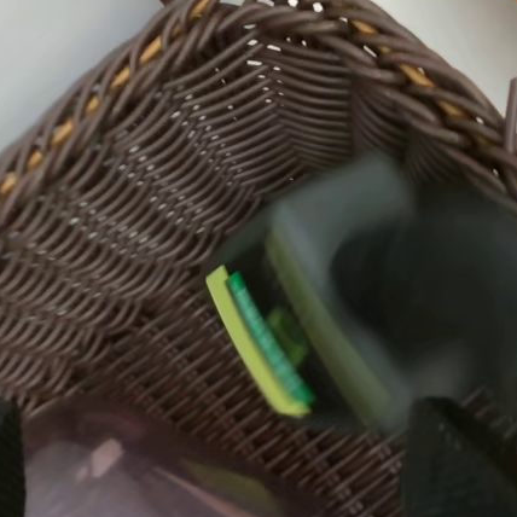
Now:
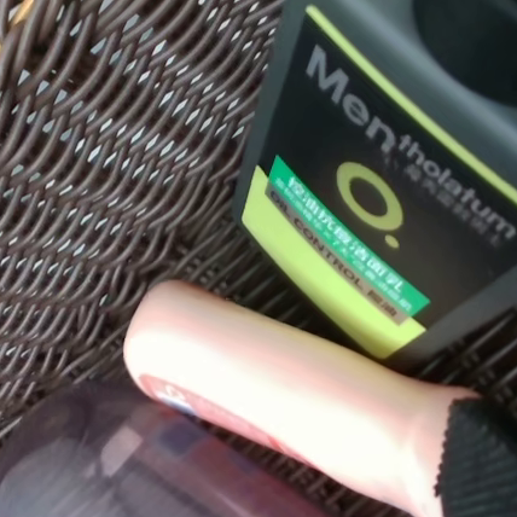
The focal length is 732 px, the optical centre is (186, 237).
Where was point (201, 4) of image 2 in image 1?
[189, 138]
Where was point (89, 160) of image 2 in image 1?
[89, 240]
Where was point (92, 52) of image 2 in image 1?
[104, 164]
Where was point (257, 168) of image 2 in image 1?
[222, 266]
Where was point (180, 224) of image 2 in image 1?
[147, 297]
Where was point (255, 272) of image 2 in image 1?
[204, 340]
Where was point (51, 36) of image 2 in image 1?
[79, 153]
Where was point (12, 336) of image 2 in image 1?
out of view
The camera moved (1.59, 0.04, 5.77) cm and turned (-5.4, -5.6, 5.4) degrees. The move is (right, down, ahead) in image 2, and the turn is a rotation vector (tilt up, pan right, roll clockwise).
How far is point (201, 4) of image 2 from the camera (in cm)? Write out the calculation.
In image 1: (189, 138)
Lens distortion: small
Without the rotation = (189, 138) rotated by (5.4, 5.6, -5.4) degrees = (249, 63)
Shift in y = 63 - 4 = 59 px
Pixels from centre = 63 - 237 = -174 px
Depth = (focal length × move down - pixels from centre × move ahead) / shift = (732 × 0.04 - (-174) × 5.77) / 59 = (29.28 - (-1003.98)) / 59 = 1033.26 / 59 = 17.5 cm
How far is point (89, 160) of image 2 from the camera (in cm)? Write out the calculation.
In image 1: (89, 240)
Lens distortion: small
Without the rotation = (89, 240) rotated by (5.4, 5.6, -5.4) degrees = (158, 177)
Shift in x = 158 - 89 = 69 px
Pixels from centre = 158 - 186 = -28 px
Depth = (focal length × move right - pixels from centre × move ahead) / shift = (732 × 1.59 - (-28) × 5.77) / 69 = (1163.88 - (-161.56)) / 69 = 1325.44 / 69 = 19.2 cm
